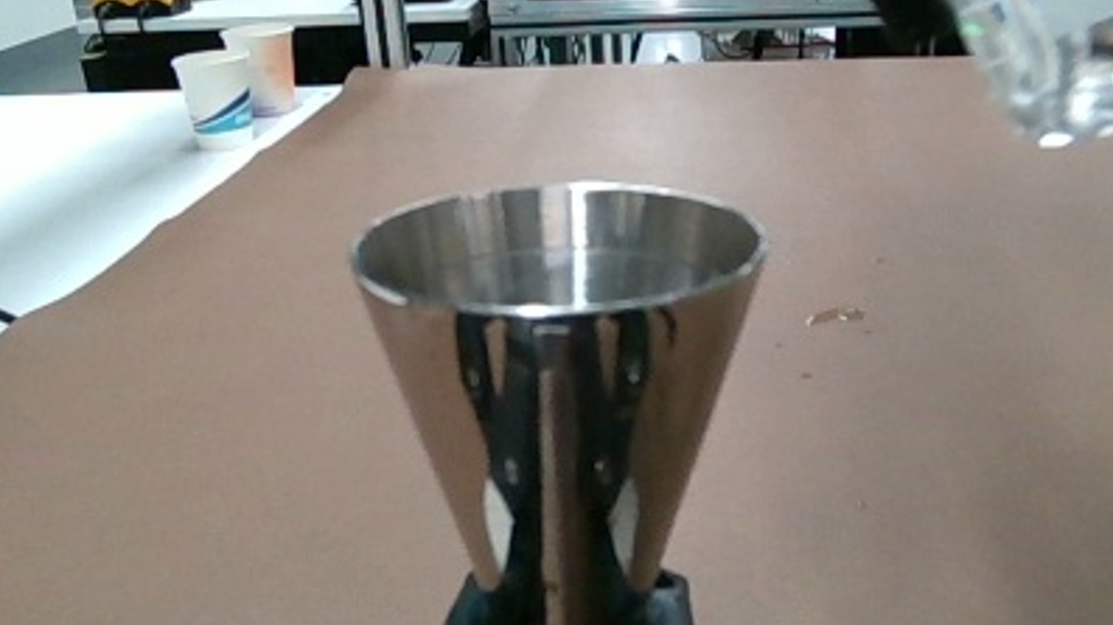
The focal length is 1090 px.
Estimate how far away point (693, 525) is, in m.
0.42
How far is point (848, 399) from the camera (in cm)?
51.3
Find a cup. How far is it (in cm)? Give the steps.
Pixel: (262, 40)
Edges: (257, 25), (261, 115)
Size in pixels = sqrt((261 - 257)^2 + (115 - 25)^2) = 90 px
Physical size ≈ 9.0 cm
Depth = focal length * physical size / size in pixels = 1090 * 9.0 / 90 = 109.0 cm
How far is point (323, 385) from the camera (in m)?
0.55
